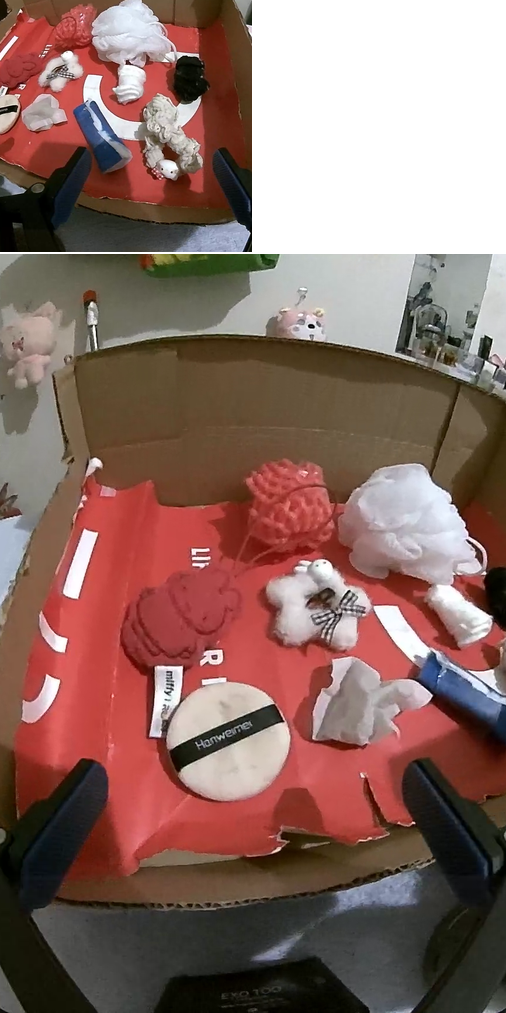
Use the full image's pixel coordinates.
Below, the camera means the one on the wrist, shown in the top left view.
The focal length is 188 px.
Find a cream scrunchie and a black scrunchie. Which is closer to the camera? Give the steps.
Cream scrunchie: pixel (171, 140), depth ~ 13.8 cm
Black scrunchie: pixel (190, 82), depth ~ 18.6 cm
Compare the depths: 13.8 < 18.6
Closer: cream scrunchie
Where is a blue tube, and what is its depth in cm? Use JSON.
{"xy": [104, 140], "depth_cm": 15.7}
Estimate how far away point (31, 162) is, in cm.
15.6
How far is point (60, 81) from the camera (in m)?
0.204
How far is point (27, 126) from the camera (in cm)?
16.8
